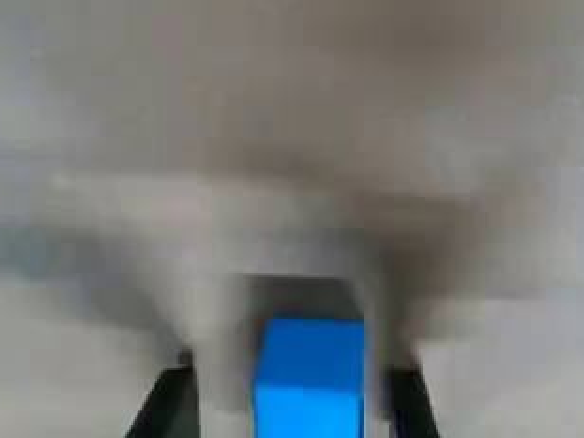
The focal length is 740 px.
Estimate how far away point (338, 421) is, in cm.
12.9
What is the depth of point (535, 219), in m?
0.131
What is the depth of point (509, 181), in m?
0.128
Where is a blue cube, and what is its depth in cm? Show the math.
Pixel: (310, 387)
Endpoints: (254, 392), (362, 394)
Apparent size = sqrt((362 - 254)^2 + (394 - 392)^2) = 108 px
True size: about 1.9 cm
Depth = focal length * true size / apparent size = 740 * 1.9 / 108 = 13.0 cm
